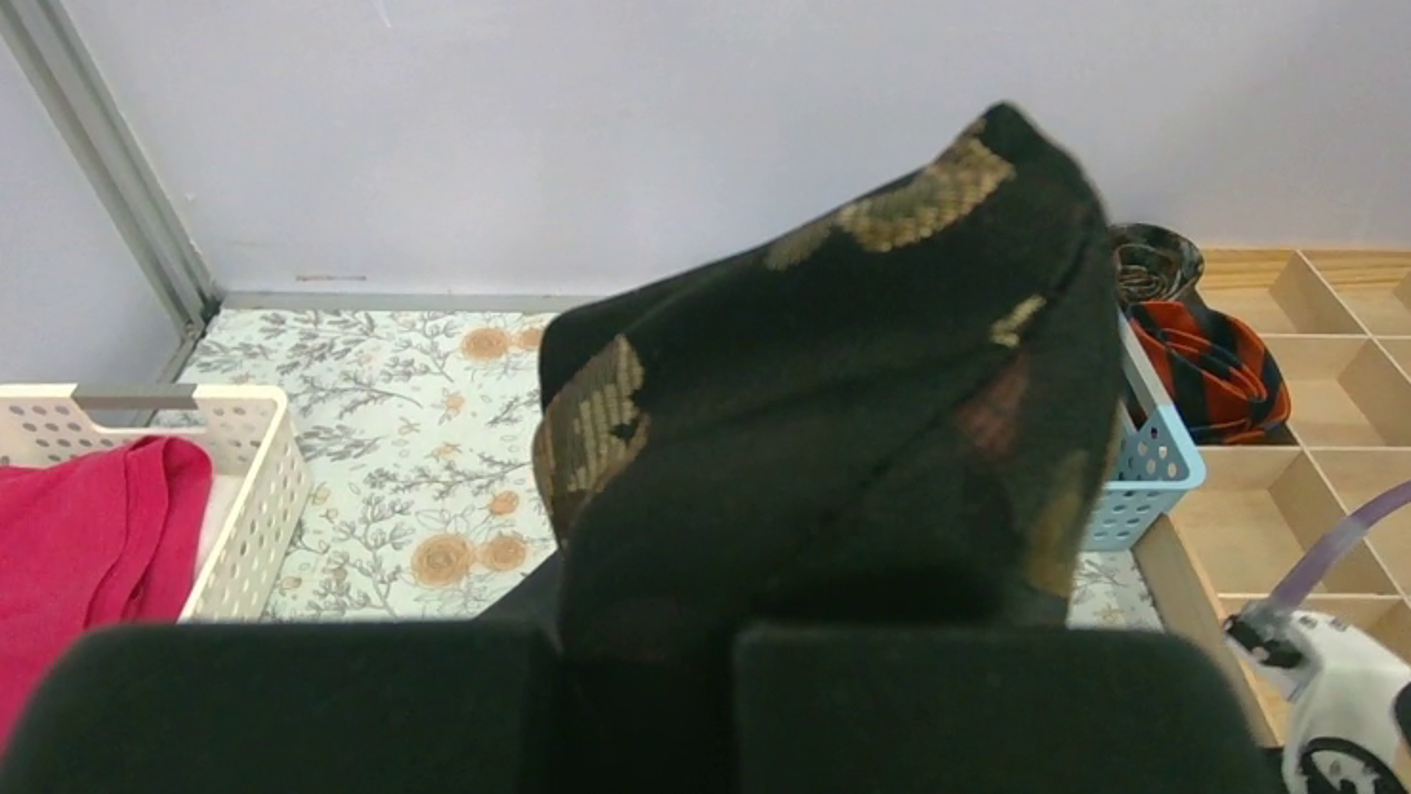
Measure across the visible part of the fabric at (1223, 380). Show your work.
True size ≈ 11.2 cm
Endpoints: (1181, 304), (1256, 441)
Apparent size = √((1256 - 1181)² + (441 - 304)²) = 156 px
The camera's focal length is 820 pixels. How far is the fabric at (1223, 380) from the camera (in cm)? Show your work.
Distance = focal length × true size / apparent size = 820 × 11.2 / 156 = 58.9 cm
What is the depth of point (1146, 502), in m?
0.492
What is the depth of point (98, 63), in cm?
57.9
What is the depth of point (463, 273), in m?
0.719
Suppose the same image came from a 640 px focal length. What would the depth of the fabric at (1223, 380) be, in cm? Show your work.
Distance = focal length × true size / apparent size = 640 × 11.2 / 156 = 45.9 cm
